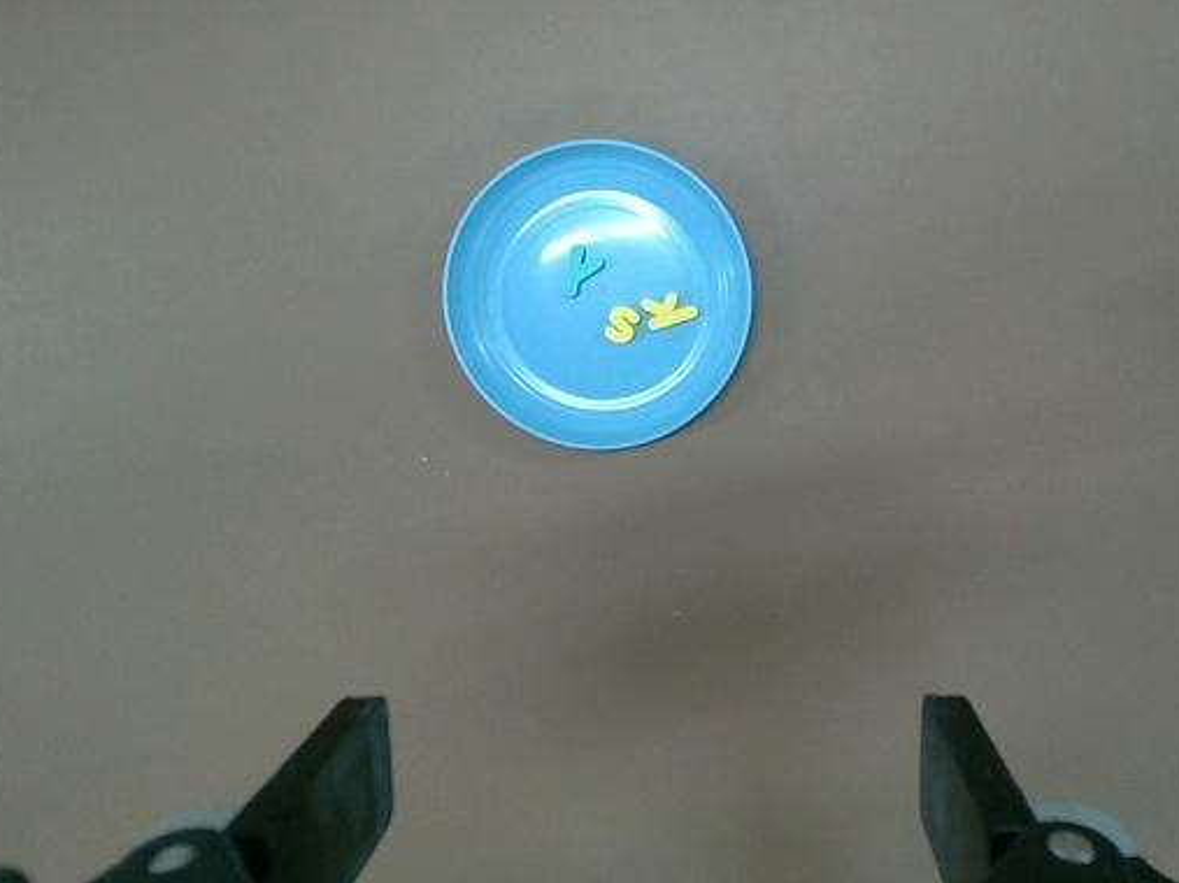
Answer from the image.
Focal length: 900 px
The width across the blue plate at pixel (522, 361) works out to 200 millimeters.
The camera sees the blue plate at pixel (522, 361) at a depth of 595 millimeters.
